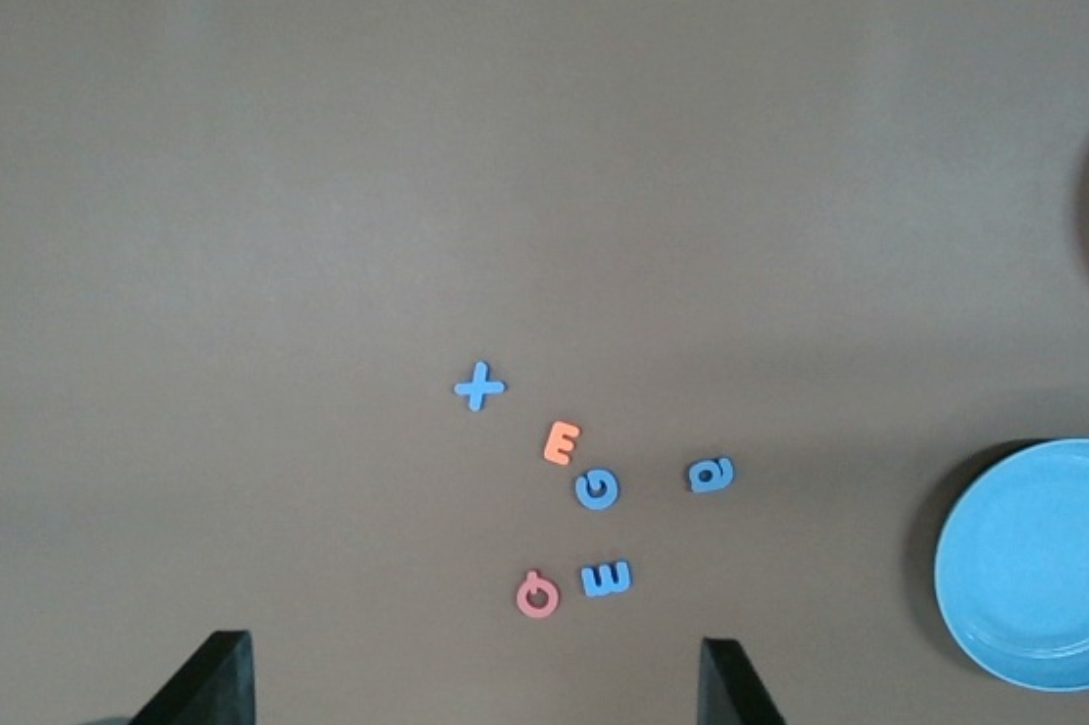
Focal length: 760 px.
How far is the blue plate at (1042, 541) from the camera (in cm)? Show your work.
Actual span: about 19.2 cm
Edge pixels: (1041, 445), (1041, 688)
Span in pixels = 688 - 445 = 243 px
Distance = focal length * actual span / span in pixels = 760 * 19.2 / 243 = 60.0 cm
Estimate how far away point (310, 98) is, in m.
0.575
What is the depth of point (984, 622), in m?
0.596
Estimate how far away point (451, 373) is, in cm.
59.6
